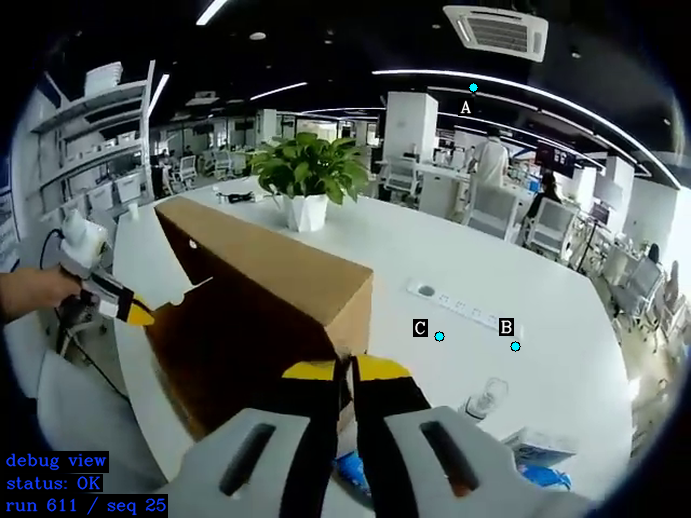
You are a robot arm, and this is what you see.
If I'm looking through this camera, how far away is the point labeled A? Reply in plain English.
From the viewpoint of this photo, the point labeled A is 331.5 cm away.
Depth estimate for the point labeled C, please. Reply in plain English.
The point labeled C has a depth from the camera of 37.7 cm.
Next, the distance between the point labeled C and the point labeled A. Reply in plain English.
distance from the point labeled C to the point labeled A is roughly 538.7 cm
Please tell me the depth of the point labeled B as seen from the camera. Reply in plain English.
The picture puts the point labeled B at a depth of 33.5 cm.
